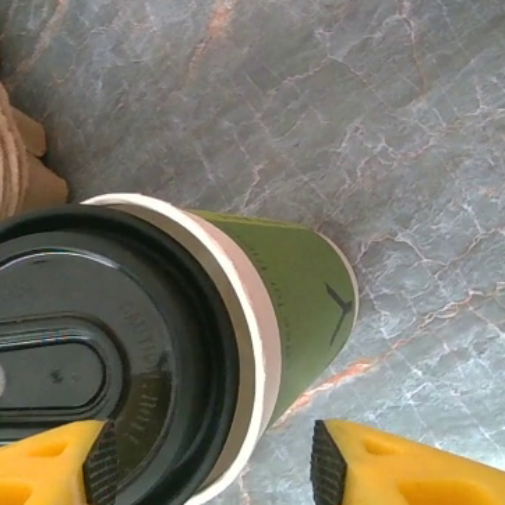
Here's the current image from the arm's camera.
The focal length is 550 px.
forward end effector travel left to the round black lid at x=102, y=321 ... 34 millimetres
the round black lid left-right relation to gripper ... Left
